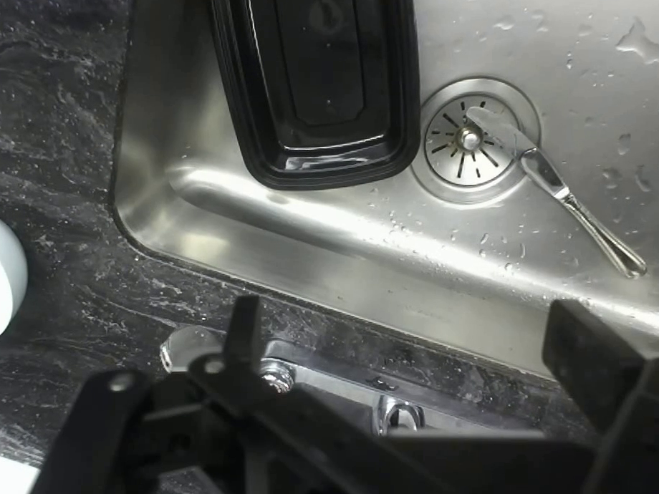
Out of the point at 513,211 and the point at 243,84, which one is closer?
the point at 243,84

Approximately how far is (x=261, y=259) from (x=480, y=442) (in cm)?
35.8

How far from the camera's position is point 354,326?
405mm

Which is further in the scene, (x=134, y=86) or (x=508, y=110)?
(x=508, y=110)

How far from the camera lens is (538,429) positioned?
0.42 m

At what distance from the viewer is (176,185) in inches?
18.86

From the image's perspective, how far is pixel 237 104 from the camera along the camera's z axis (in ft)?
1.39

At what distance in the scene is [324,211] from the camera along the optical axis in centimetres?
50.5

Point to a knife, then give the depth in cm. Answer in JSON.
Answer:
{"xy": [596, 228], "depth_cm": 50.1}

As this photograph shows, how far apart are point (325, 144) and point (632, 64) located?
0.848ft

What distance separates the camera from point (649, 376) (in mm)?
115

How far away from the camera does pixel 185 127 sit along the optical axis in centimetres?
46.6

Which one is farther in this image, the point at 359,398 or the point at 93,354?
the point at 93,354

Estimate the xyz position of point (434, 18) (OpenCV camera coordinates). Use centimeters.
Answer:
(8.6, -18.8, 43.8)

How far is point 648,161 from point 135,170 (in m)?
0.44

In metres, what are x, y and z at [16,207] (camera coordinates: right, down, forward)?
(-0.234, -0.029, 0.384)

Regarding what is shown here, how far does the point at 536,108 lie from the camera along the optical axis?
0.46m

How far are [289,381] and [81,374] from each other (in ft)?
0.59
